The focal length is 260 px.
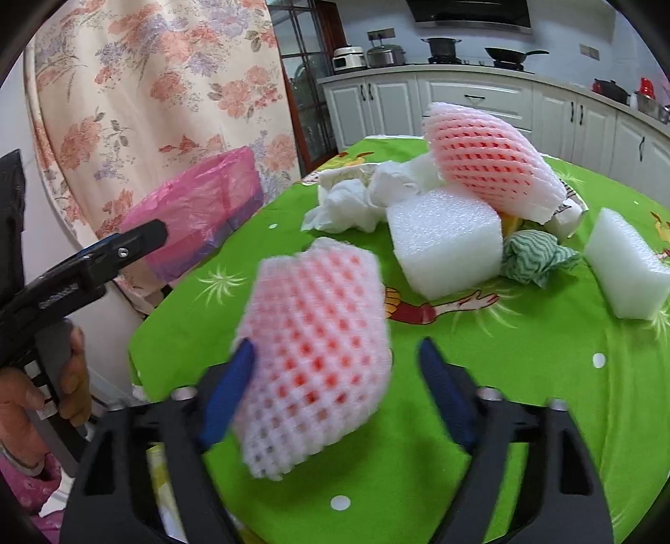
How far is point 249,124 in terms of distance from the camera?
0.572 m

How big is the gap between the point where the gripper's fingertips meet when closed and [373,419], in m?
0.048

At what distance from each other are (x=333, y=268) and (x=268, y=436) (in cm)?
8.0

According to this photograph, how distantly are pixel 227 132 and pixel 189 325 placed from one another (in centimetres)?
51.5

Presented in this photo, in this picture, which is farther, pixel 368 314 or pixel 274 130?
pixel 274 130

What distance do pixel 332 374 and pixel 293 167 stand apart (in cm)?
75.7

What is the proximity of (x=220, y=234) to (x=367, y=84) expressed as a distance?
5.742 feet

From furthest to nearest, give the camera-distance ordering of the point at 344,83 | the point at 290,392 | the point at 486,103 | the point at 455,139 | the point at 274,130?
the point at 344,83
the point at 486,103
the point at 274,130
the point at 455,139
the point at 290,392

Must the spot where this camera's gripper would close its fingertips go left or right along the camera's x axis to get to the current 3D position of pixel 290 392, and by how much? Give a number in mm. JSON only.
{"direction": "left", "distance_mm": 19}

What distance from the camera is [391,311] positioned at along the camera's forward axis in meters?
0.179

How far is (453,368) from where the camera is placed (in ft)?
0.280

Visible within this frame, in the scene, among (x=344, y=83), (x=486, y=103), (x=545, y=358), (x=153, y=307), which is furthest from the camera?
(x=344, y=83)

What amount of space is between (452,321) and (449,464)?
0.307ft

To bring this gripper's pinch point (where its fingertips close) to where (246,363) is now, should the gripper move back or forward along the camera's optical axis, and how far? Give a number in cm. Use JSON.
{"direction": "back", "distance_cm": 3.2}

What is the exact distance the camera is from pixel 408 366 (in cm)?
14.6

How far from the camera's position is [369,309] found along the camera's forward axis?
0.359 ft

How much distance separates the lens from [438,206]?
15.9 cm

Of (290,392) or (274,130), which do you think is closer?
(290,392)

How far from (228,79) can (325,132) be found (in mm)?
1818

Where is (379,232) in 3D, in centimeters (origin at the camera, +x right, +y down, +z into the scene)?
(4.1, -4.3, 24.4)

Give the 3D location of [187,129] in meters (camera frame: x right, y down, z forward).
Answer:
(-0.327, -0.322, 0.429)

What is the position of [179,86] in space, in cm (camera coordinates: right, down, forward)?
(-33.6, -40.7, 36.2)

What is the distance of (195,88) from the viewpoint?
398 mm

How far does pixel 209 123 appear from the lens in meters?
0.461

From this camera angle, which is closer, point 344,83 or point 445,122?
point 445,122

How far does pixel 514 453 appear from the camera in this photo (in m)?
0.088

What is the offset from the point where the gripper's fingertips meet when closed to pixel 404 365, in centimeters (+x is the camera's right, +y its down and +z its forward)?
(4.0, 1.8, 1.8)
